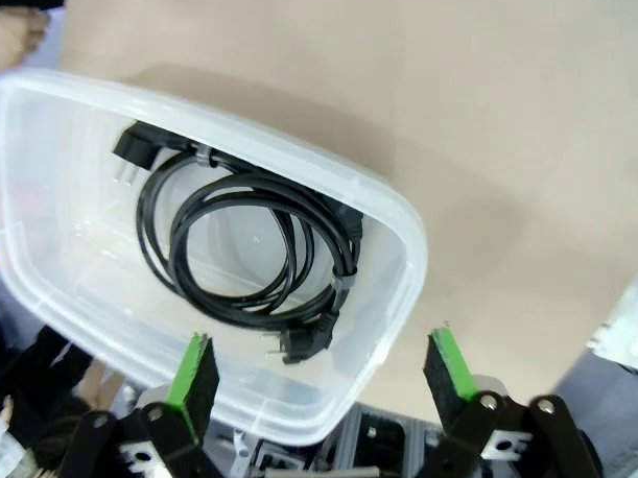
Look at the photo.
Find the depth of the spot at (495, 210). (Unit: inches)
10.7 in or so.

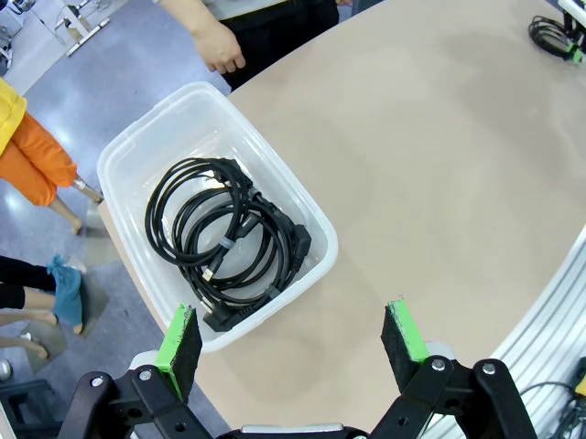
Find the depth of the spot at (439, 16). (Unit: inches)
22.3 in or so.

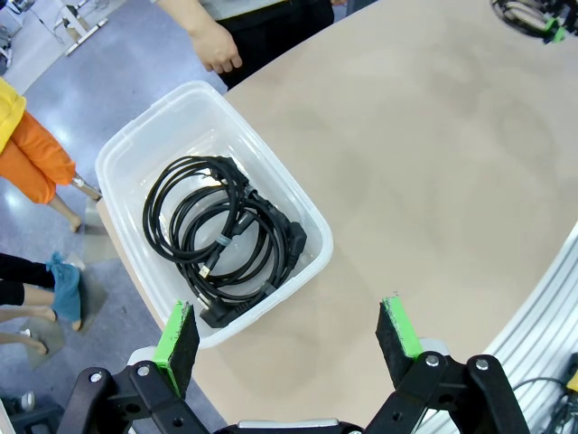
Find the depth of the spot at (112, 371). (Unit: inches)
51.6 in or so.

